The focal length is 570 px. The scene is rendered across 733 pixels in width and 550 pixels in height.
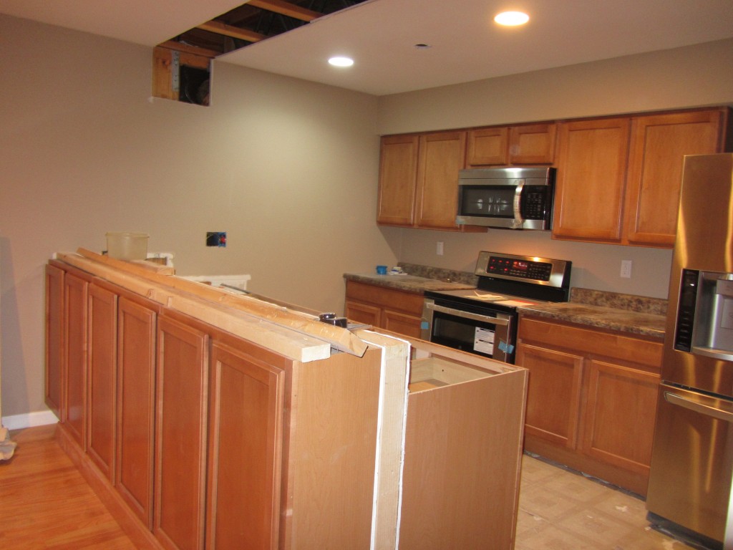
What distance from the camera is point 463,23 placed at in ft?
9.34

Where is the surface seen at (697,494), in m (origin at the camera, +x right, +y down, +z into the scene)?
(1.54, 1.02, 2.63)

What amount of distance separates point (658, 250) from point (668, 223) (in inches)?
14.5

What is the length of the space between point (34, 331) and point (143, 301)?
69.7 inches

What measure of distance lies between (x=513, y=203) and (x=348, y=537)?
112 inches

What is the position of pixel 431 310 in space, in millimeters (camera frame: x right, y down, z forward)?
(463, 253, 4043)

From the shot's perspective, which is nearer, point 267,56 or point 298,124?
point 267,56

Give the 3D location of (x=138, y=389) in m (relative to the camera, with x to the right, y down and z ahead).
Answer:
(-0.90, 0.45, 2.24)

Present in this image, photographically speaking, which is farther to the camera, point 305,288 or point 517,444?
point 305,288

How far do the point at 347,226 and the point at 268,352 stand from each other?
11.3 ft

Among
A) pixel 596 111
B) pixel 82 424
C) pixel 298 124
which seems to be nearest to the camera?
pixel 82 424

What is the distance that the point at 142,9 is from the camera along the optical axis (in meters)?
2.90

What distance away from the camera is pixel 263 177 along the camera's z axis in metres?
4.25

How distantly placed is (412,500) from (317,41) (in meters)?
2.65

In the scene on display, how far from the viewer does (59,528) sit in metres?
2.48

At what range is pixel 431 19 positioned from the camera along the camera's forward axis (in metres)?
2.80

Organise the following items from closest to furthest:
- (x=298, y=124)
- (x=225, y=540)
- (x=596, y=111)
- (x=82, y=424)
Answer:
(x=225, y=540), (x=82, y=424), (x=596, y=111), (x=298, y=124)

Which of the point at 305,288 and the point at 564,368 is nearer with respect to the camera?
the point at 564,368

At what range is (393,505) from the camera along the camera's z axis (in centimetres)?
161

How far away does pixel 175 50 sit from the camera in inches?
146

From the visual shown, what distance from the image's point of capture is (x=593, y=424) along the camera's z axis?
3.20m

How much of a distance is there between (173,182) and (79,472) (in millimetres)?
1882

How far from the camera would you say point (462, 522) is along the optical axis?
183 cm
